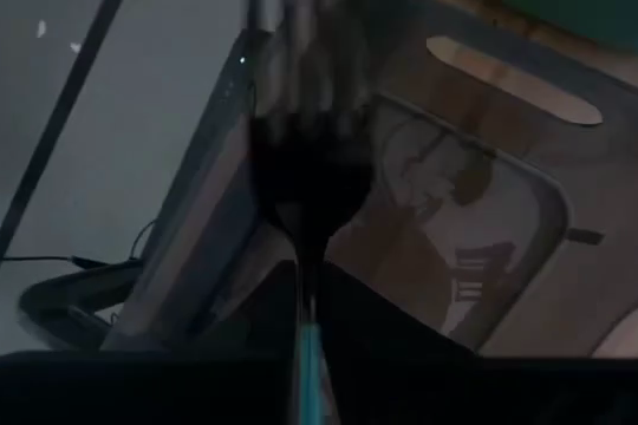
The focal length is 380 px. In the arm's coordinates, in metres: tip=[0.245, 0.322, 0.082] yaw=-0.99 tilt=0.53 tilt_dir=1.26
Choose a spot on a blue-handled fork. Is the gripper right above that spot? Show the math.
Blue-handled fork: pixel (305, 200)
Where the gripper would land: (360, 262)
Gap right in the picture ≈ 0.003 m
Gap up in the picture ≈ 0.022 m
Picture right, in the arm's axes = (cos(yaw), sin(yaw)) = (cos(-0.99), sin(-0.99)) = (0.549, -0.836)
Picture up, in the arm's axes = (-sin(yaw), cos(yaw)) = (0.836, 0.549)
Move = gap right * picture right + gap up * picture up = 0.003 * (0.549, -0.836) + 0.022 * (0.836, 0.549) = (0.020, 0.010) m
Target = tip + move = (0.245, 0.322) + (0.020, 0.010) = (0.265, 0.332) m
Length of the move = sqrt(0.020^2 + 0.010^2) = 0.022 m
Lined up (within 0.02 m)? 0.022 >= 0.02, so no
